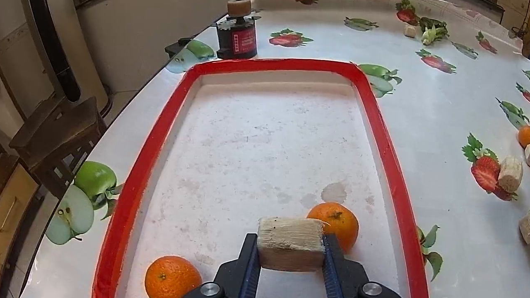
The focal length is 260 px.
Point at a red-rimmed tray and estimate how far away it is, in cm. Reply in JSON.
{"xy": [117, 250], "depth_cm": 14.6}
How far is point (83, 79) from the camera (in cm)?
125.9
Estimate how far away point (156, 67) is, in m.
1.53
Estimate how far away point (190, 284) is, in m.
0.13
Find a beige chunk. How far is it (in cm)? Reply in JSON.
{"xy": [290, 244], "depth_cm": 10.8}
